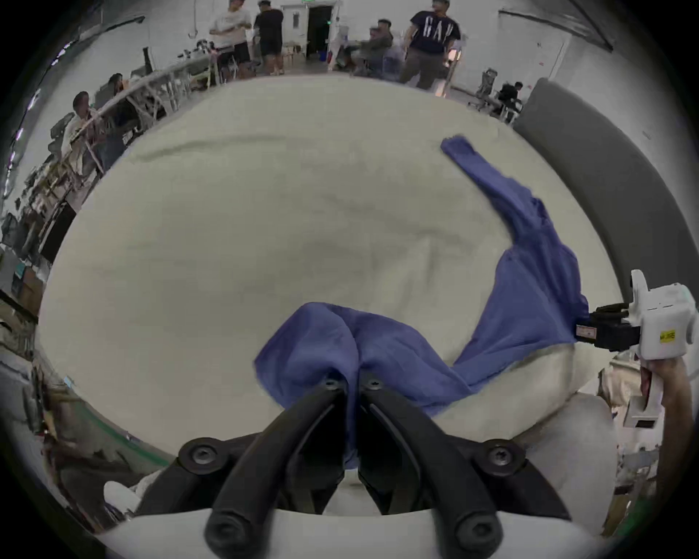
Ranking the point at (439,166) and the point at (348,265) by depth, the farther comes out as the point at (439,166).
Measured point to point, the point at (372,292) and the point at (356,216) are 10.6 centimeters apart.
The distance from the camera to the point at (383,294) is 22.9 centimeters.
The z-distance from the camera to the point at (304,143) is 34.4 centimeters.
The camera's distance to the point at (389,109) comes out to 50.6 centimeters.
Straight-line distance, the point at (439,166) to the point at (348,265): 31.6 centimeters.
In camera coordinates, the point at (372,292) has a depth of 22.8 centimeters.
